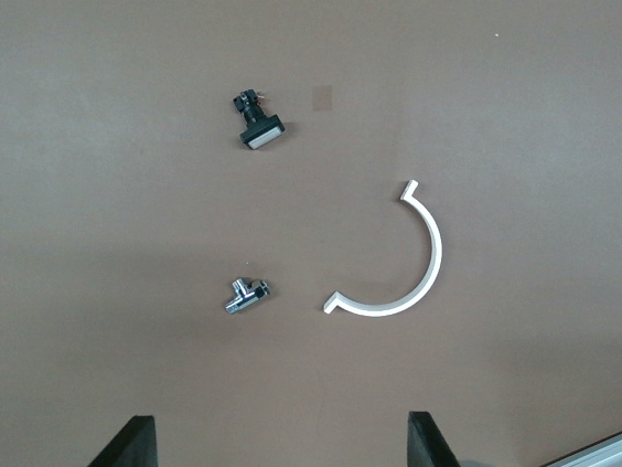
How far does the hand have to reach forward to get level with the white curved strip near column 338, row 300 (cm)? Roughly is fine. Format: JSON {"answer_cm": 37}
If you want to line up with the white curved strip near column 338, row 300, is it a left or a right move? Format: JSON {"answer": "right"}
